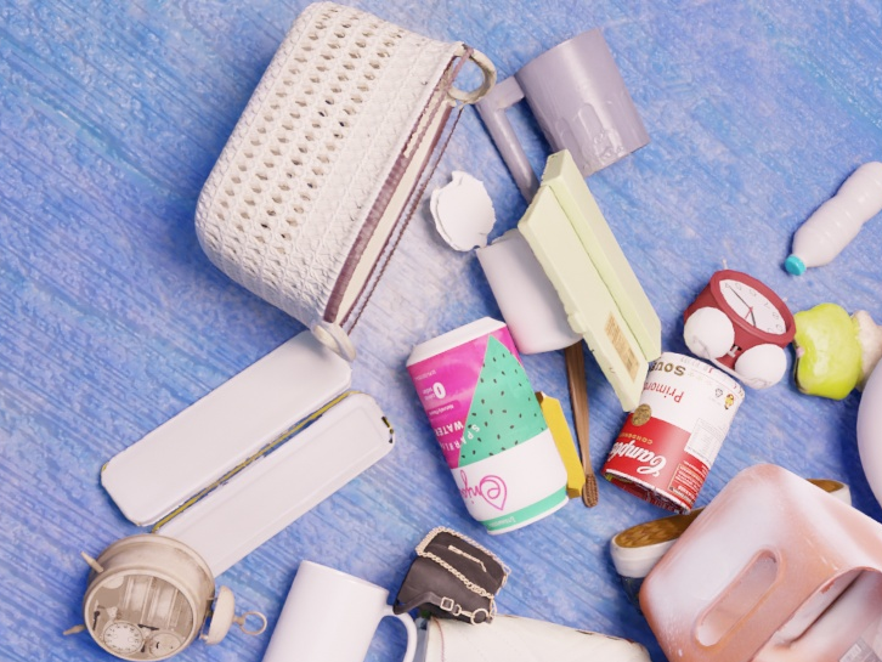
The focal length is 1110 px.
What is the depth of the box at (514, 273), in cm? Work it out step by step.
Opposite edges: (445, 184), (560, 349)
True span ≈ 16.8 cm
Apparent span = sqrt((560 - 445)^2 + (349 - 184)^2) = 201 px
Depth = focal length * true span / apparent span = 1110 * 16.8 / 201 = 92.8 cm
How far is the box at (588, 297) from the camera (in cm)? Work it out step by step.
Opposite edges: (559, 151), (628, 412)
True span ≈ 22.2 cm
Apparent span = sqrt((628 - 559)^2 + (412 - 151)^2) = 270 px
Depth = focal length * true span / apparent span = 1110 * 22.2 / 270 = 91.3 cm
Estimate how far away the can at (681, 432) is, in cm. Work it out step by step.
Opposite edges: (705, 362), (641, 498)
True span ≈ 13.2 cm
Apparent span = sqrt((705 - 641)^2 + (498 - 362)^2) = 150 px
Depth = focal length * true span / apparent span = 1110 * 13.2 / 150 = 97.7 cm
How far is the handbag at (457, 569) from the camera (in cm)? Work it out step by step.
Opposite edges: (403, 579), (495, 610)
True span ≈ 7.8 cm
Apparent span = sqrt((495 - 403)^2 + (610 - 579)^2) = 97 px
Depth = focal length * true span / apparent span = 1110 * 7.8 / 97 = 89.3 cm
